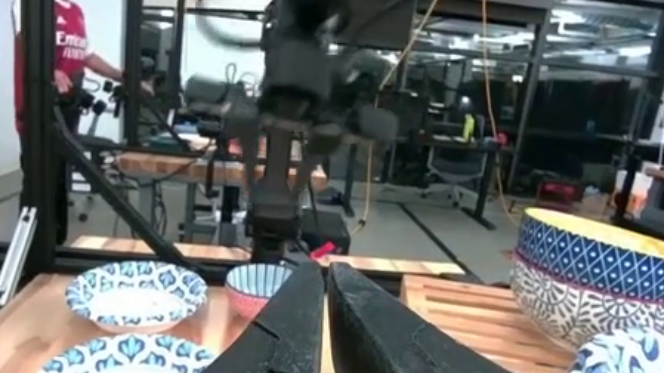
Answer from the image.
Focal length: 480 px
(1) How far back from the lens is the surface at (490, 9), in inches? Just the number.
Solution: 196.0
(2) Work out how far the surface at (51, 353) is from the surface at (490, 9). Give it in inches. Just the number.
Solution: 204.5
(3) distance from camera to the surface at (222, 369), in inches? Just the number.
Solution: 2.4
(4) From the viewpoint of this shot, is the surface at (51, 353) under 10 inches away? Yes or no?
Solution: no
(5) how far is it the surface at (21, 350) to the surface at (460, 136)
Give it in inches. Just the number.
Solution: 189.6
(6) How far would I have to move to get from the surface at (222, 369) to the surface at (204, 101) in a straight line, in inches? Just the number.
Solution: 14.4
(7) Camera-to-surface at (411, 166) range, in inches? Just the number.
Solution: 203.2
